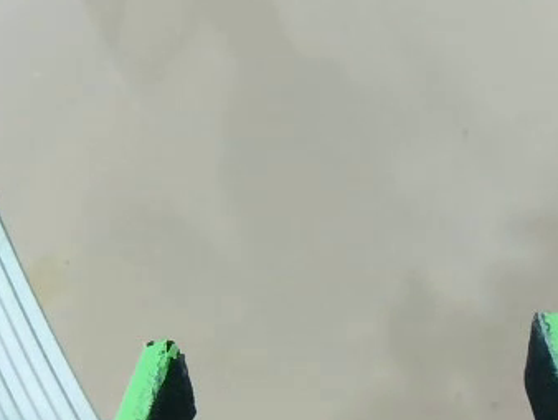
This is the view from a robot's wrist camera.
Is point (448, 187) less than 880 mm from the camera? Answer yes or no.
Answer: Yes
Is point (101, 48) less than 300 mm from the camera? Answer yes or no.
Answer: No
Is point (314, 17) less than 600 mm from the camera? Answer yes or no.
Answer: Yes
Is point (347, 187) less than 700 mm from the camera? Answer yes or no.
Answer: Yes
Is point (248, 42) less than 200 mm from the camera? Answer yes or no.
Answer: No
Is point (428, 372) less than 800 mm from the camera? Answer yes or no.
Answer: Yes
